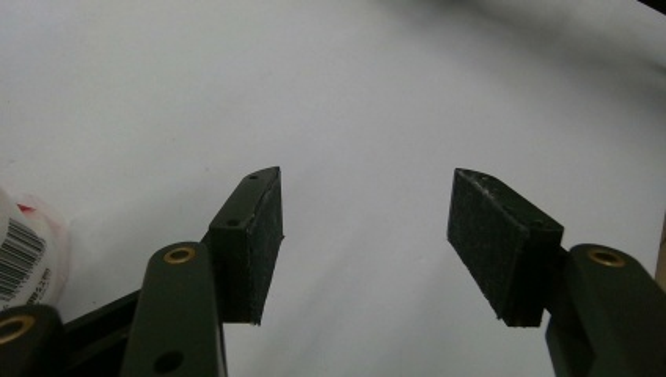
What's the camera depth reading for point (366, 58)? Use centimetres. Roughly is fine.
Roughly 27 cm.
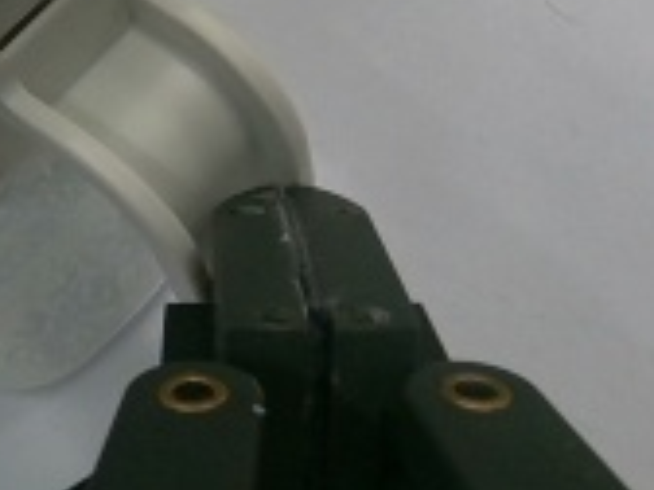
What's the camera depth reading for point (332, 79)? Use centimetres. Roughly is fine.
Roughly 20 cm.
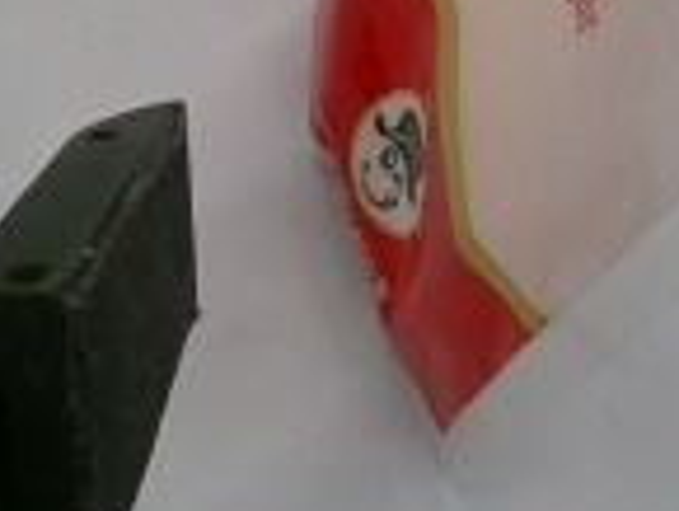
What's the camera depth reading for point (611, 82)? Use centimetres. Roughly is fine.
Roughly 11 cm.
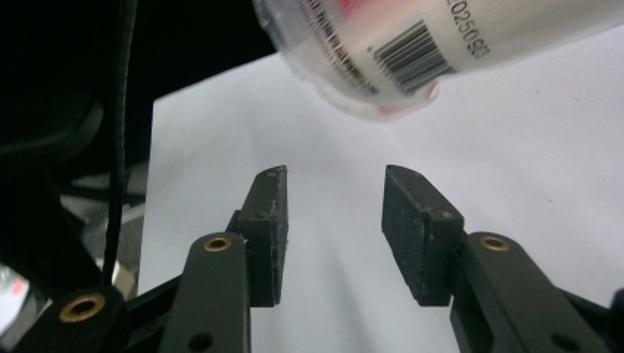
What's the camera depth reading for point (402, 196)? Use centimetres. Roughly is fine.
Roughly 9 cm.
